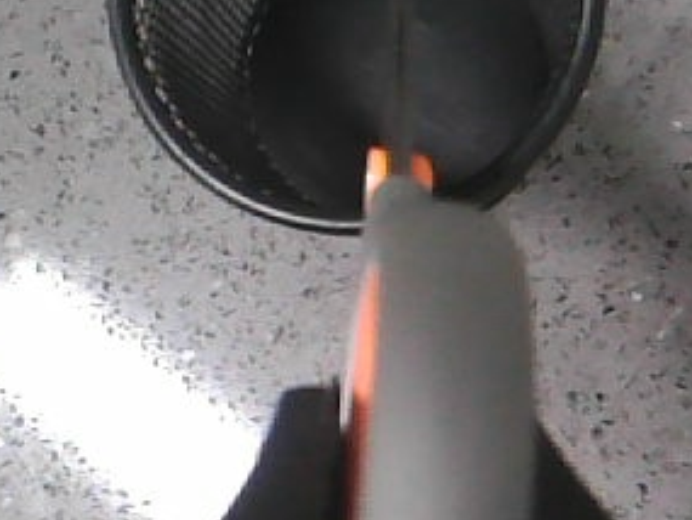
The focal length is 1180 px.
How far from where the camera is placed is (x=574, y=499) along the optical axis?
91 millimetres

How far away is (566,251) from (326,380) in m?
0.07

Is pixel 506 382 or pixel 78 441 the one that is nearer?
pixel 506 382

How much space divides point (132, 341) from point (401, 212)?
236mm

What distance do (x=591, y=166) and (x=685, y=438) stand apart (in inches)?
2.78

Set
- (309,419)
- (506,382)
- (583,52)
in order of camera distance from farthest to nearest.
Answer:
(583,52) > (309,419) > (506,382)

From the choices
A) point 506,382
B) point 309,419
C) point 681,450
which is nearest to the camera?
point 506,382

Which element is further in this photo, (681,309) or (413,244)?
(681,309)

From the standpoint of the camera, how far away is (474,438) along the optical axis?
0.236 ft

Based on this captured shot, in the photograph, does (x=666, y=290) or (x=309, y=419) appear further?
(x=666, y=290)

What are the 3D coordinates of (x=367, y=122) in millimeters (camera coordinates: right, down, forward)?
(5, -34, 289)

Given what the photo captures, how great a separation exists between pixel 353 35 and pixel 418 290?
220 millimetres

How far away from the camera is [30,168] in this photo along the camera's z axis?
12.43 inches

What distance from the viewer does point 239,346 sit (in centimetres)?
30.8

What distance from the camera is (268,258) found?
308 mm

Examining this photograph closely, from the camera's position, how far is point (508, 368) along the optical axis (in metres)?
0.07

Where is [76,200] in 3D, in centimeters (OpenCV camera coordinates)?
(-7.0, -1.6, 31.4)

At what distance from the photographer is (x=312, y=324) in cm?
30.6

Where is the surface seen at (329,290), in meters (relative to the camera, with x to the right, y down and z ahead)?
(-0.004, 0.008, 0.305)

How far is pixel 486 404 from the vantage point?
0.238 ft

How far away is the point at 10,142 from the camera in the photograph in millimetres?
317

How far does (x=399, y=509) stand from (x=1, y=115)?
26.8 centimetres

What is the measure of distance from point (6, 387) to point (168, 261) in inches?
2.04
